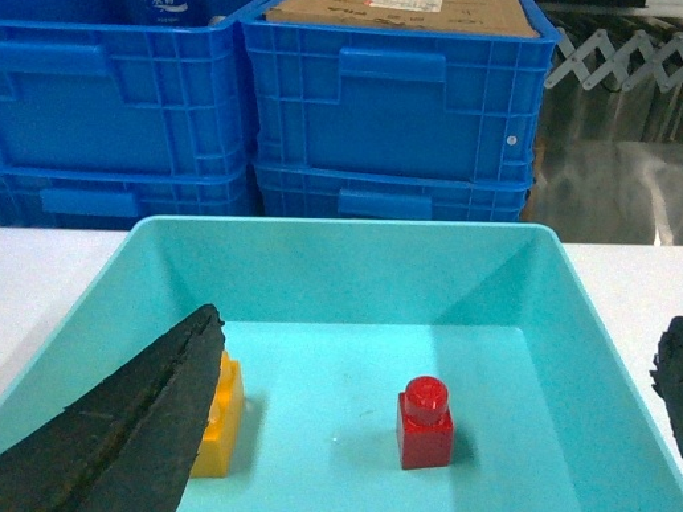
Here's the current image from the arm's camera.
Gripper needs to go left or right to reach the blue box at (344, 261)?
left
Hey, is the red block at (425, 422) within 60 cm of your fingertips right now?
yes
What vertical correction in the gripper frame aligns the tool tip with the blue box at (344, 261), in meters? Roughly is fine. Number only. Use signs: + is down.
0.17
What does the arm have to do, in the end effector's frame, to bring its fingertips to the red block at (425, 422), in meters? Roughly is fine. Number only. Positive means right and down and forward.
(0.01, 0.20, 0.13)
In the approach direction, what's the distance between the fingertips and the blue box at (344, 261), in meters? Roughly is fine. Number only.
0.26
